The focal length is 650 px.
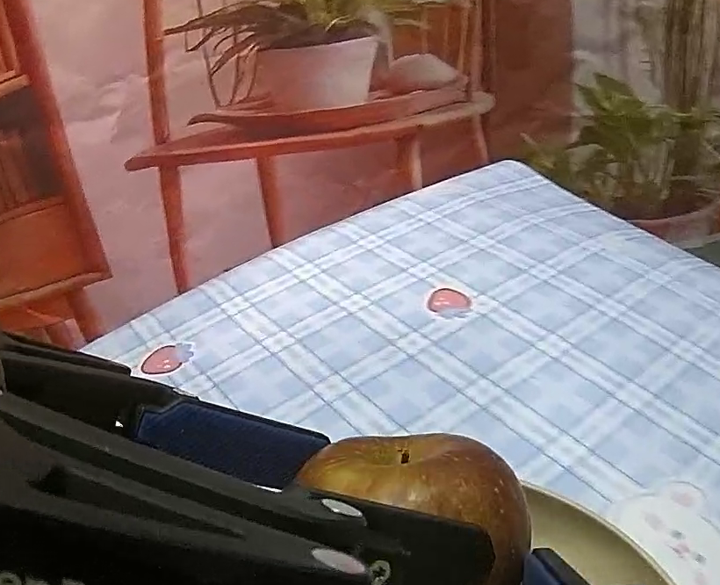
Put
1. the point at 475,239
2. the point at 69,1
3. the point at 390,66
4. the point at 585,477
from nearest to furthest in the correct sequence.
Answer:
the point at 585,477 < the point at 475,239 < the point at 69,1 < the point at 390,66

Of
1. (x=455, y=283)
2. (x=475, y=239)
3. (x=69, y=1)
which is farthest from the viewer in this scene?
(x=69, y=1)

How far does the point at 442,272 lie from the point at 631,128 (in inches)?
24.35

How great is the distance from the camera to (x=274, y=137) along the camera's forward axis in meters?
0.791

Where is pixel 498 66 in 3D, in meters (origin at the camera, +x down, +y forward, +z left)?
(-0.290, 0.788, -0.169)

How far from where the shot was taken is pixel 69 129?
725 millimetres

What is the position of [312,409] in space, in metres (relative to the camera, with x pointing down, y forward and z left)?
(0.053, 0.298, 0.022)

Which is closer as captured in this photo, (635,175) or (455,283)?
(455,283)

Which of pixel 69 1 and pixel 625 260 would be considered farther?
pixel 69 1

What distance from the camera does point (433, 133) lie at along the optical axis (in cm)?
82.4

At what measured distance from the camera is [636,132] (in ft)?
2.823

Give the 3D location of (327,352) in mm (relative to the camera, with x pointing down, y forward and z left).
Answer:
(30, 333, 17)

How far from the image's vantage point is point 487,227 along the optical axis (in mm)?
431

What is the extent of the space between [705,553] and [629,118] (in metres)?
0.769

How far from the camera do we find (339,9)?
721 mm

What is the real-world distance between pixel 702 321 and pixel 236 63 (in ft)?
1.956

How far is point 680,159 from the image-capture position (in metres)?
0.891

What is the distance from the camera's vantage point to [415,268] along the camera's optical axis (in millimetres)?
394

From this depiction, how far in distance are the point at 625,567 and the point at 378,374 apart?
16.0 centimetres

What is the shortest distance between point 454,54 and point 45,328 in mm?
649

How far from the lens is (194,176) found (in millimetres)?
795

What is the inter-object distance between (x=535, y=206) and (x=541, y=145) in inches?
17.52

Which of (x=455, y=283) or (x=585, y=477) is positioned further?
(x=455, y=283)
